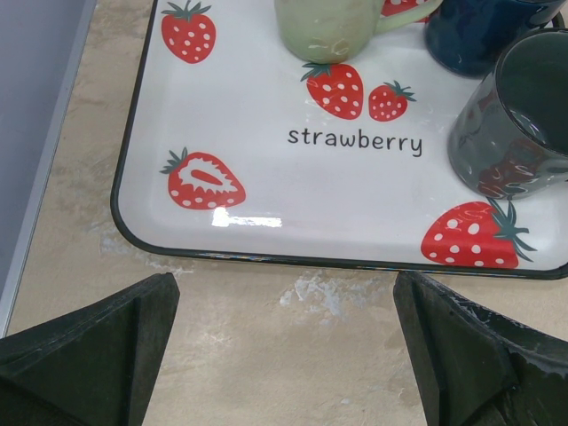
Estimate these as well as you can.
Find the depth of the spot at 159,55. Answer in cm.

That's 32.4 cm.

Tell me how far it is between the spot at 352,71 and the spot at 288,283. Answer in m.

My estimate is 0.185 m.

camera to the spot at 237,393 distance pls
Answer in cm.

25.5 cm, roughly.

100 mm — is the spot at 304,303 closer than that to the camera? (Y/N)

N

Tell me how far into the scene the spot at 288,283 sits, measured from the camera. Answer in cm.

About 27.5 cm from the camera.

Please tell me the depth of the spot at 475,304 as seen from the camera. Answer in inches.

Close to 4.0 in.

